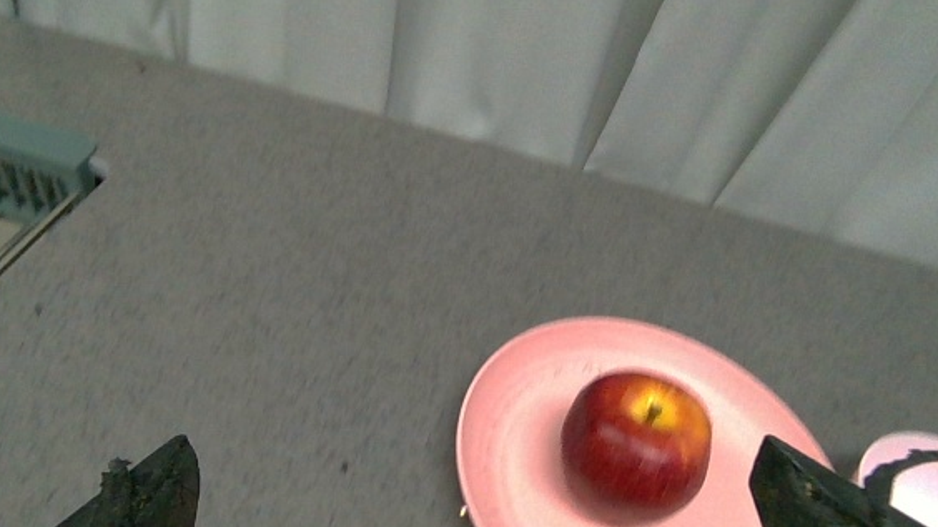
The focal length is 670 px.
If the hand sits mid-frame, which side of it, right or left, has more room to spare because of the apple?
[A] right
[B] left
B
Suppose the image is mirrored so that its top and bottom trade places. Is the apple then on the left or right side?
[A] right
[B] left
A
